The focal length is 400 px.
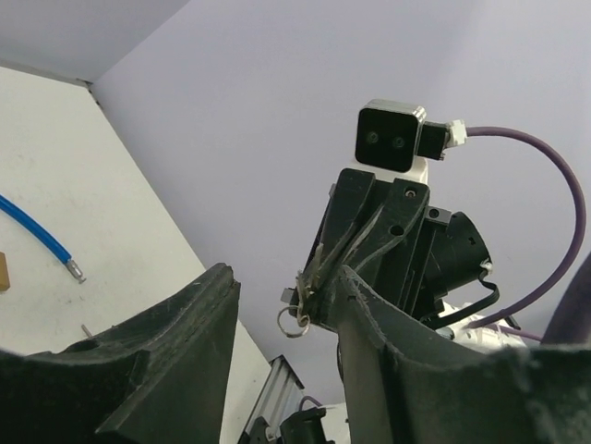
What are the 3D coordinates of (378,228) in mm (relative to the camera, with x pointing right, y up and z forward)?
(47, -4, 229)

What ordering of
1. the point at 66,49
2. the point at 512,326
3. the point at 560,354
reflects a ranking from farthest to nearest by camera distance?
the point at 66,49, the point at 512,326, the point at 560,354

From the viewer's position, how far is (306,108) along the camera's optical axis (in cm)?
82.1

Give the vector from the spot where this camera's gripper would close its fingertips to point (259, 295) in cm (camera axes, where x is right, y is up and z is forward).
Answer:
(-7.4, -14.5, 74.2)

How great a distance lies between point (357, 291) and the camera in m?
0.111

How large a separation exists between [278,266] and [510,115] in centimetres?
56.8

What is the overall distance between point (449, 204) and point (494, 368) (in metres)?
0.866

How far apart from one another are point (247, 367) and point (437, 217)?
1.984ft

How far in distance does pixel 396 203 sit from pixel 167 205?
743 millimetres

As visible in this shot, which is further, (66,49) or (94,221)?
(66,49)

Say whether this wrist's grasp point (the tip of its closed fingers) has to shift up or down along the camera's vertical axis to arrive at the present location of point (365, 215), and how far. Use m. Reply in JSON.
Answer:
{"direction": "up", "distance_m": 0.023}

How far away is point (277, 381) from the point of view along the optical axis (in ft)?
2.736

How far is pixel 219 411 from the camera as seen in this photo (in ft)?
0.375

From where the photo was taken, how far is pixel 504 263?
84.2cm

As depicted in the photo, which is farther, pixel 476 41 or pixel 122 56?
pixel 122 56

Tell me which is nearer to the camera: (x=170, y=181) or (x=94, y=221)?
(x=94, y=221)

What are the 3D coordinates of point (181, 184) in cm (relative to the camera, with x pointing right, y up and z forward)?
(-25.1, 8.2, 88.4)

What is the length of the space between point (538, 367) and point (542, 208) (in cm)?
92.7

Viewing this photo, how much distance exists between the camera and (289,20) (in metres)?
0.803

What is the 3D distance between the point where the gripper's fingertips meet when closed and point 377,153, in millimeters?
162

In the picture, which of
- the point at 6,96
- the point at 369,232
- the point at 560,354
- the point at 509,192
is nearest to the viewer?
the point at 560,354

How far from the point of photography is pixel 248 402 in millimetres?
705

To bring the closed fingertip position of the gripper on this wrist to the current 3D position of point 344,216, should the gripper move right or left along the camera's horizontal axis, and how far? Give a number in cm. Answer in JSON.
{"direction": "right", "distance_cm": 3.4}

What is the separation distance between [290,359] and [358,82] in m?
0.616

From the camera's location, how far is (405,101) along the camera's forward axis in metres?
0.813

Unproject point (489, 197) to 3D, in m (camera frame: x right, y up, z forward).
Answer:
(0.405, 0.051, 0.827)

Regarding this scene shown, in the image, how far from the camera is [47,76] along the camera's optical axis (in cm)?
76.1
